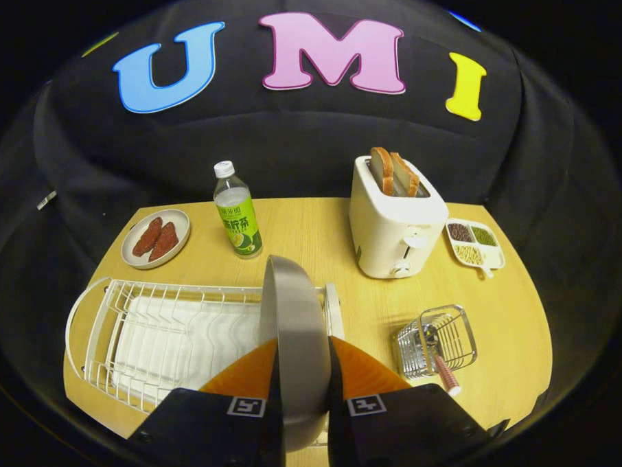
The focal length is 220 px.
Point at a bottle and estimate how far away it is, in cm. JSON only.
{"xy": [237, 209], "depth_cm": 32.6}
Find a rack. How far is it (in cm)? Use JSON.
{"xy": [163, 336], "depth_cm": 29.5}
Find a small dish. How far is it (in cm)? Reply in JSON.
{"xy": [157, 238], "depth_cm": 44.2}
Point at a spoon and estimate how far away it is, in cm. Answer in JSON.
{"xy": [443, 367], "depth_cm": 17.1}
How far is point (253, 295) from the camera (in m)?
0.362
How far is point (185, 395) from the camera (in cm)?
6.1
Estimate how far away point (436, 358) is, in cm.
19.4
